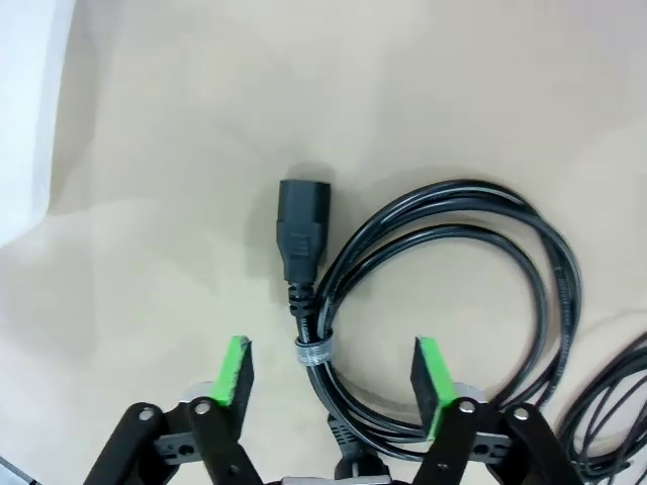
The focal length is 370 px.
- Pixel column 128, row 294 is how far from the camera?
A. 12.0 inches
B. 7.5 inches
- B
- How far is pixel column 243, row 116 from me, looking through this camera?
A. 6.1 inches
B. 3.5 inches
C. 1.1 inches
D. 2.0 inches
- A
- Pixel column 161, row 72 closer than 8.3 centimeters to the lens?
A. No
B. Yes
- A
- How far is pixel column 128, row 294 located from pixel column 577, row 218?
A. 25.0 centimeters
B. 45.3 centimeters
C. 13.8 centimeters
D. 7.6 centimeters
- A
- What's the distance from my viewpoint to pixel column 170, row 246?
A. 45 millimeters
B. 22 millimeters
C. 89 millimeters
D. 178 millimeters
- D
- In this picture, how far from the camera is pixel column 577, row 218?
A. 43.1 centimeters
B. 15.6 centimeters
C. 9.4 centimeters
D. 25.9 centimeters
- B
